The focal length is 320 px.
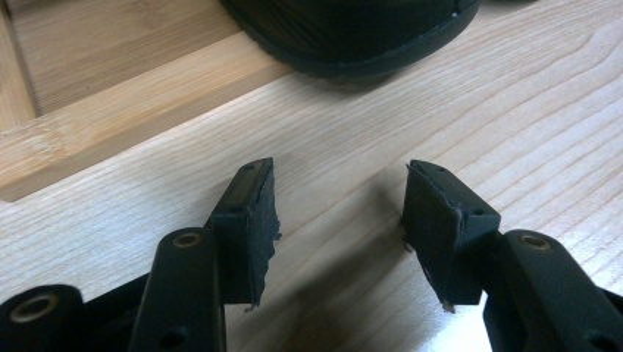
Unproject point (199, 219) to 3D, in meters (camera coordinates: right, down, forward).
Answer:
(-0.039, 0.015, 0.110)

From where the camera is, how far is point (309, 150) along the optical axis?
0.391ft

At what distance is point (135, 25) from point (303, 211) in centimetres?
10.7

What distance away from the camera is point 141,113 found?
11.3 centimetres

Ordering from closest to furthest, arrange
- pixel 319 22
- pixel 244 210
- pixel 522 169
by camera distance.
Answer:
pixel 244 210
pixel 319 22
pixel 522 169

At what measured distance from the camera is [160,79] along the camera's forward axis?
0.386 ft

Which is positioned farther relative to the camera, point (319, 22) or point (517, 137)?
point (517, 137)

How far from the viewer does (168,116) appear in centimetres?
11.6

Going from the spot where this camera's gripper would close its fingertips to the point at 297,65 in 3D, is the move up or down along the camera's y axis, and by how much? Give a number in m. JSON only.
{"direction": "up", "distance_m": 0.046}

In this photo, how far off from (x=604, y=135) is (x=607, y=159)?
1.0 cm

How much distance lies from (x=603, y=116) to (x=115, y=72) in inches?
7.61

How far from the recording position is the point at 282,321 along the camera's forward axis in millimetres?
98

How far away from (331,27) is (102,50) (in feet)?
0.319

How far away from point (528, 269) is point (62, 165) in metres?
0.136

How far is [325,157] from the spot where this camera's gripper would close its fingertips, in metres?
0.016

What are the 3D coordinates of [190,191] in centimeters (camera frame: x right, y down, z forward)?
(-4.3, 0.5, 11.3)

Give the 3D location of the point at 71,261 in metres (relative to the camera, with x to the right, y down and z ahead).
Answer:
(-0.079, 0.028, 0.104)

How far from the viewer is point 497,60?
0.135 metres

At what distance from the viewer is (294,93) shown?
128 mm

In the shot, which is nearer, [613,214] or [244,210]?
[244,210]

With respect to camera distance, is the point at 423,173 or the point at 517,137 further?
the point at 517,137

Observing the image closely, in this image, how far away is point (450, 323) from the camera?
0.323 feet

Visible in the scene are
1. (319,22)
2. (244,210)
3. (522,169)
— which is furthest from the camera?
(522,169)

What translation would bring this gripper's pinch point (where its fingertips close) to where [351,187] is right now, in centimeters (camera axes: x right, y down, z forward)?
(0.5, -0.4, 0.1)

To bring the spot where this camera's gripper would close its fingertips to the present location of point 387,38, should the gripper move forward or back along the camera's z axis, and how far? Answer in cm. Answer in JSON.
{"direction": "back", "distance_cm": 1.9}

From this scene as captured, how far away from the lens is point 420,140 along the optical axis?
4.77 inches

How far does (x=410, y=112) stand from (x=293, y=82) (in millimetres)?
48
